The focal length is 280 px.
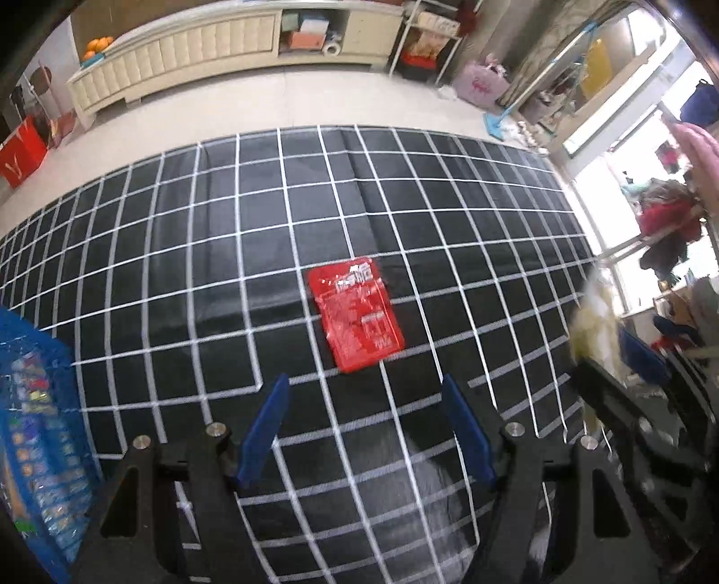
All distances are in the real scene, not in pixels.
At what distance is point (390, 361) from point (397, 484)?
0.111m

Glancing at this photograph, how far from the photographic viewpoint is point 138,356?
0.178 meters

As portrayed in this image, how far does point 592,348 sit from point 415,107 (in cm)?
135.0

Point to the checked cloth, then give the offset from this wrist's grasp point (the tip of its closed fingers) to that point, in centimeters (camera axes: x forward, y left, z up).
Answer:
[180,234], offset (8.9, 17.8, 10.1)

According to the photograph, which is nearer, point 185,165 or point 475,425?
point 475,425

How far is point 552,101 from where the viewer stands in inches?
50.64

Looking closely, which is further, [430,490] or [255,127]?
[255,127]

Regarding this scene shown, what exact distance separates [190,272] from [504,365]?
31.8cm

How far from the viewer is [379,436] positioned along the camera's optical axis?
0.208m

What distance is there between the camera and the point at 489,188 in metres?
0.328

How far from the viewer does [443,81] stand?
1.165 metres

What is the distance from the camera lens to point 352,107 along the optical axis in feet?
3.132

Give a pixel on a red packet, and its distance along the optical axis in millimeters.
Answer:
[357, 315], 229 millimeters

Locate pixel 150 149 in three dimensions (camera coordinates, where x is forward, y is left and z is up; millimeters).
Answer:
(703, 831, 595)

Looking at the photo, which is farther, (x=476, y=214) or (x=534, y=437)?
(x=476, y=214)

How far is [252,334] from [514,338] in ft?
0.855

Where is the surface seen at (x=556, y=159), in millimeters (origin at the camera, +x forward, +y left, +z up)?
(1218, -1184, 876)

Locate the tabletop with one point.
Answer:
[180,270]

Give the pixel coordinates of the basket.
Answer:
(32, 404)

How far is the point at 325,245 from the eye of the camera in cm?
24.9

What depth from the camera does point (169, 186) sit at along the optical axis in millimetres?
230
